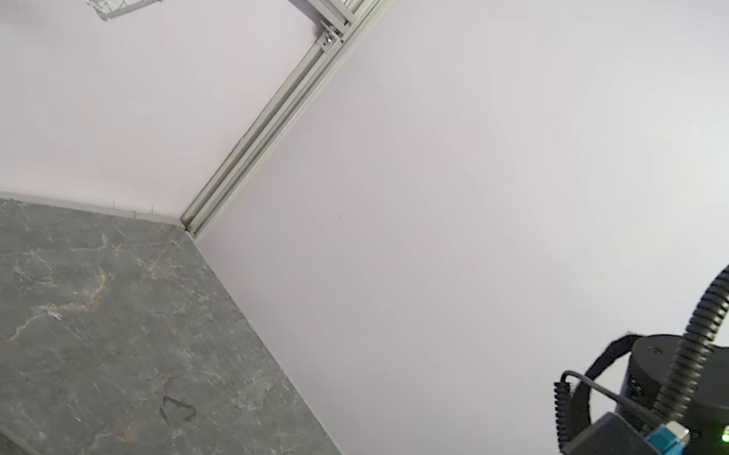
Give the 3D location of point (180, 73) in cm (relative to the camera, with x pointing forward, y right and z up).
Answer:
(72.1, -24.1, 18.5)

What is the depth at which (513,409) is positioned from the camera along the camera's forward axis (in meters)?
0.737

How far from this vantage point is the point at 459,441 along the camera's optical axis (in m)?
0.755

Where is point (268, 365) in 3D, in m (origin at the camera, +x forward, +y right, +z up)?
(0.761, -0.137, -0.184)

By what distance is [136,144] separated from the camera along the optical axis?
2.442ft

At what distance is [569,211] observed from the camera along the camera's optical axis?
74.0cm

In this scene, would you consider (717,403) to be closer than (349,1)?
Yes

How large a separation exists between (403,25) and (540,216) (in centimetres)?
33.5

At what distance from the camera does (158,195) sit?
33.45 inches

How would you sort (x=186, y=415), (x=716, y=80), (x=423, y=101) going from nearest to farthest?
(x=186, y=415), (x=716, y=80), (x=423, y=101)

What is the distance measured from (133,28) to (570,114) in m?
0.553

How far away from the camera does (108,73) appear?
2.108 ft

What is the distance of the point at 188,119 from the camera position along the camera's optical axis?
0.785 metres

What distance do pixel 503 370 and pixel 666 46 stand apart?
0.436 m

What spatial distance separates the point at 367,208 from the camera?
83.7cm

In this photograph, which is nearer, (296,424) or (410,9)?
(296,424)

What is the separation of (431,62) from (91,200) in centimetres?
51.3

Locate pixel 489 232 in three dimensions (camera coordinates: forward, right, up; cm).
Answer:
(77.2, 17.2, -0.9)

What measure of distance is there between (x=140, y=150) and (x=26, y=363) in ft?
1.175

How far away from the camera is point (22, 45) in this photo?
55.0 cm

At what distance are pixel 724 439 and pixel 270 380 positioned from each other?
58.5 centimetres

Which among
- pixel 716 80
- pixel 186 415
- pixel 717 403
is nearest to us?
pixel 717 403

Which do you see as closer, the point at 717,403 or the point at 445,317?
the point at 717,403
